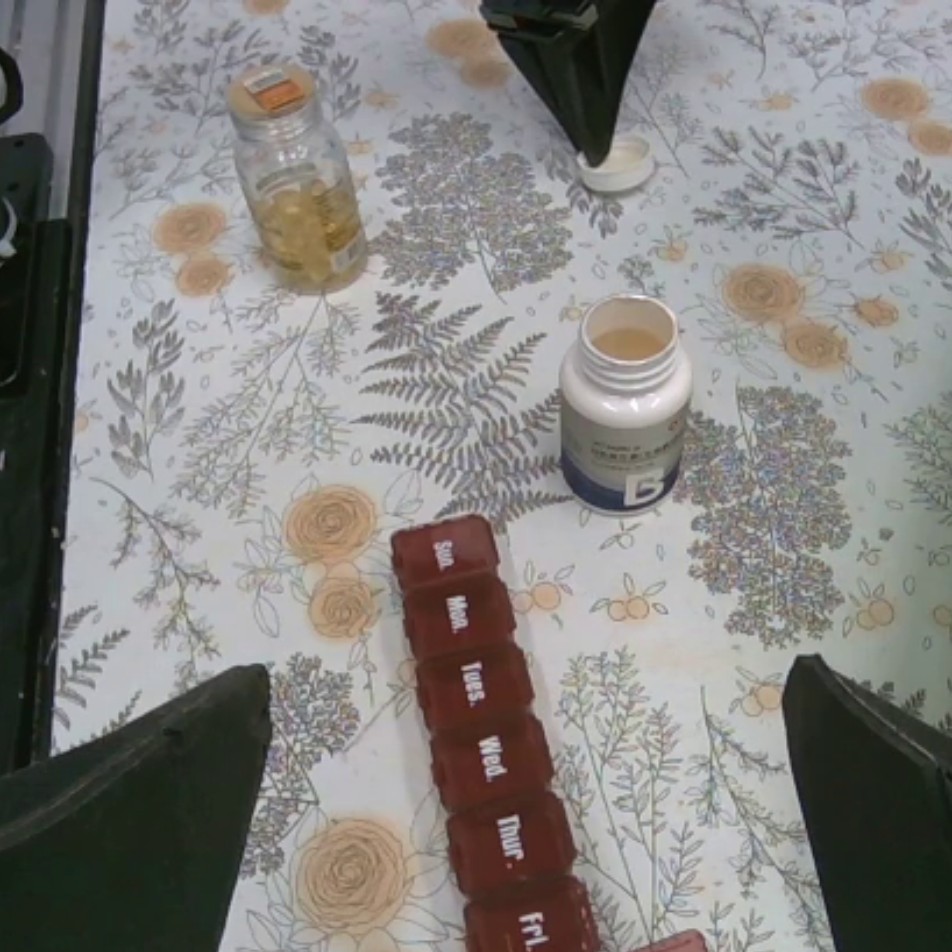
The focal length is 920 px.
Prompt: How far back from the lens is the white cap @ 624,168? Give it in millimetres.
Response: 491 millimetres

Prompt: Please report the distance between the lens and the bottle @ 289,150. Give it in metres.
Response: 0.394 metres

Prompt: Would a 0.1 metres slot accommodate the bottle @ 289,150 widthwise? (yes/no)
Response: yes

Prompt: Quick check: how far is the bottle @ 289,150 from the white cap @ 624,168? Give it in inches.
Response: 7.3 inches

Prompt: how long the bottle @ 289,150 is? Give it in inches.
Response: 3.9 inches

